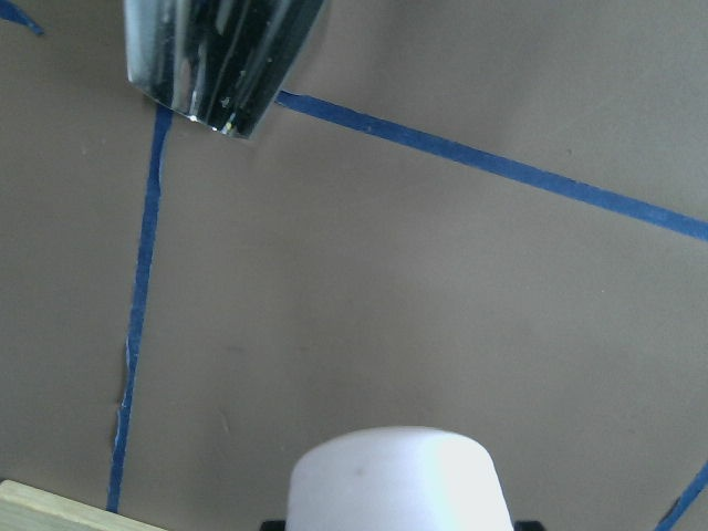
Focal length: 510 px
depth of the spot at (343, 253)	12 in
the spot at (438, 304) depth value	13 in
viewer distance to the spot at (441, 292)	13 in
the spot at (419, 38) depth estimate	10 in
spatial distance the spot at (419, 38) to the spot at (524, 298)	6 in
measured depth of the spot at (524, 298)	12 in
